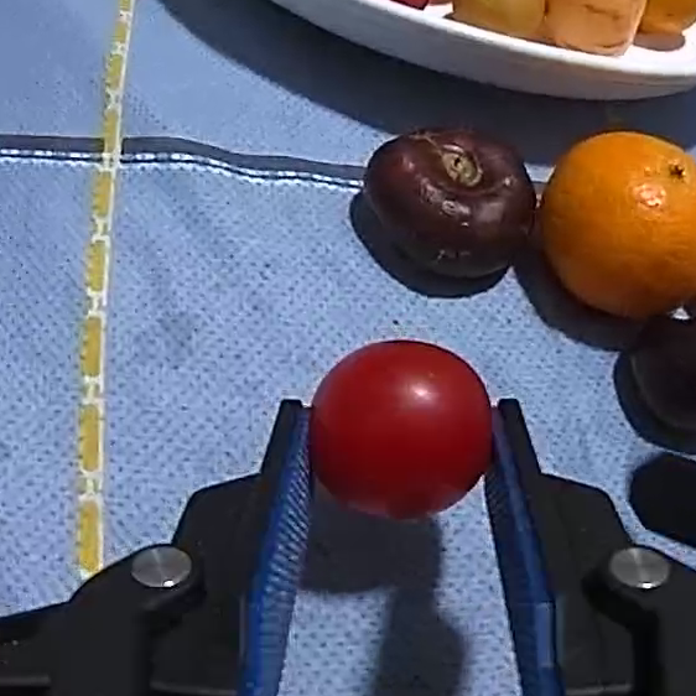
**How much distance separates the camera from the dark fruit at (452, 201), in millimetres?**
174 millimetres.

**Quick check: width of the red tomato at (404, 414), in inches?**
1.1 inches.

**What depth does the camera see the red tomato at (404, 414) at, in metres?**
0.105 metres.

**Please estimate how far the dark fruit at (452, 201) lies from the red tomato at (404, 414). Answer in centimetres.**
7.8 centimetres.

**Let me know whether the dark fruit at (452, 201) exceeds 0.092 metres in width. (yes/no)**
No.

